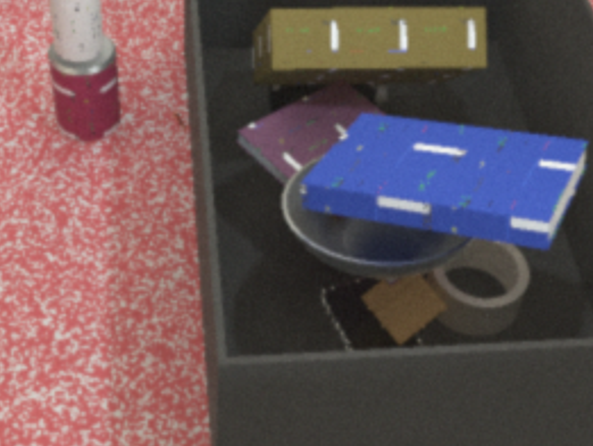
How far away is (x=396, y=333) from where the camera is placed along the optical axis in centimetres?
103.0

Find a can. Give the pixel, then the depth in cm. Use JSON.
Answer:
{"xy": [87, 94], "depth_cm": 118.4}

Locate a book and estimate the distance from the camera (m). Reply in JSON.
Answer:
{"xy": [448, 178], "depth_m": 0.932}

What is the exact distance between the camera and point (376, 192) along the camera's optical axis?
3.021 feet

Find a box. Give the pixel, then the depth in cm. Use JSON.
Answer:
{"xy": [369, 46], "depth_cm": 106.9}

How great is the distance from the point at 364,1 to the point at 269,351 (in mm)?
475

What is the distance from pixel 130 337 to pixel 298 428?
0.254 metres

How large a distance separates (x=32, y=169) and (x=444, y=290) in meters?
0.470

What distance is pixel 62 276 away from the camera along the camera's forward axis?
112.1 cm

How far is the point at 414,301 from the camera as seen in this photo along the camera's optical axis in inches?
40.62

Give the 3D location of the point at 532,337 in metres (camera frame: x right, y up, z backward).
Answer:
(0.233, -0.113, -1.111)

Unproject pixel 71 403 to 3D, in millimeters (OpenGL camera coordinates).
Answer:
(-209, -168, -1029)

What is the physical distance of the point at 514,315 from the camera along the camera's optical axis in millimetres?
1113

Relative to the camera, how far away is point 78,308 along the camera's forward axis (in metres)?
1.098

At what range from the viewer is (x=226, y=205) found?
1.193 m

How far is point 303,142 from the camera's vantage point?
3.588 feet
